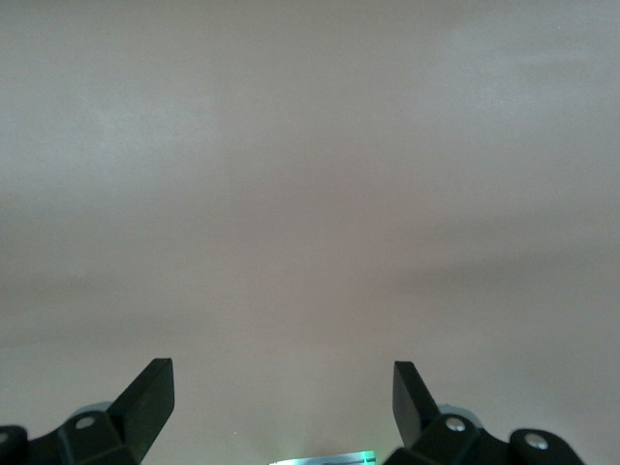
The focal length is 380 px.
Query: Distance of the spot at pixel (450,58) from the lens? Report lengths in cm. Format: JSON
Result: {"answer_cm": 54.2}
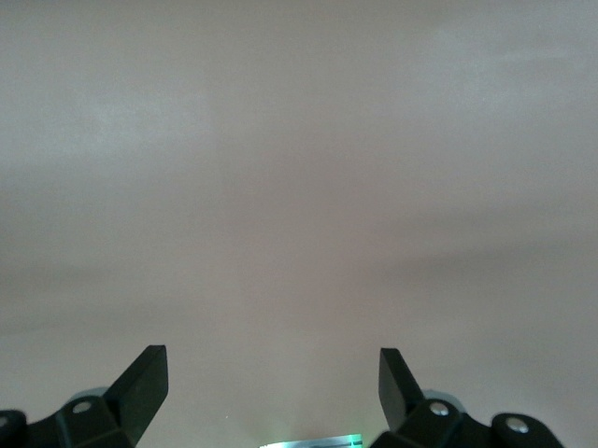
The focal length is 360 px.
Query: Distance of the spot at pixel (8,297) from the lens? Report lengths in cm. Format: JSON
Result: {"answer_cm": 61.1}
